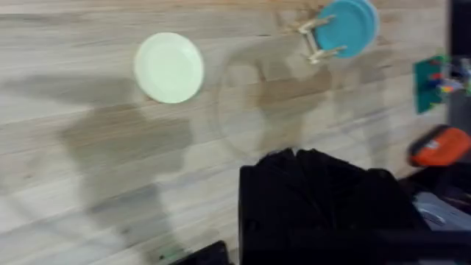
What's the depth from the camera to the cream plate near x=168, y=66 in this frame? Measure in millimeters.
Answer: approximately 446 mm
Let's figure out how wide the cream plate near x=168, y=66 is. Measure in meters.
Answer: approximately 0.117 m
